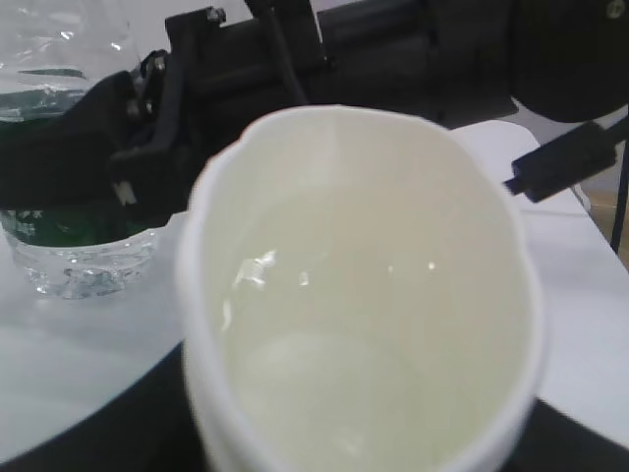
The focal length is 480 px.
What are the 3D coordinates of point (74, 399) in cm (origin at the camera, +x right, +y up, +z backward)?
(-8.8, -6.6, -17.9)

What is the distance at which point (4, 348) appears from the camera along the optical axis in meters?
0.20

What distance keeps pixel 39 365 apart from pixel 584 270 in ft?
0.88

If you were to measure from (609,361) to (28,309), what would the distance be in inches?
10.06

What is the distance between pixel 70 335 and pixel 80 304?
2.1 cm

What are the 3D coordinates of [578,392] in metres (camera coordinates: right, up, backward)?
(0.104, -0.068, -0.192)

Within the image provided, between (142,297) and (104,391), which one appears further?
(142,297)

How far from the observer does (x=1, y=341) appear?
202mm

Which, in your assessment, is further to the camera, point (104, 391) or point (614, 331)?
point (614, 331)

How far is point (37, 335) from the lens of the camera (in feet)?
0.68

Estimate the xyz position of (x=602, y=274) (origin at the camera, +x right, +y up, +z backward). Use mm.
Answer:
(157, -30, -265)

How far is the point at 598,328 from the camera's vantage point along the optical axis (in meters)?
0.23

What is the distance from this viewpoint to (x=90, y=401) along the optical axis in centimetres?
17.9

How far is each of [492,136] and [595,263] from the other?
0.21m

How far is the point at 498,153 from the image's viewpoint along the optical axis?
41.9 cm

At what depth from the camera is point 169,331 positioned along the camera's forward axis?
21.2 centimetres

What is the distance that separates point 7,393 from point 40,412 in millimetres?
17

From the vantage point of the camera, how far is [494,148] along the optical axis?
1.403 ft

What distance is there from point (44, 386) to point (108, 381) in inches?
0.89

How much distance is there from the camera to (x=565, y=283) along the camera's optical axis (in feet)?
0.84
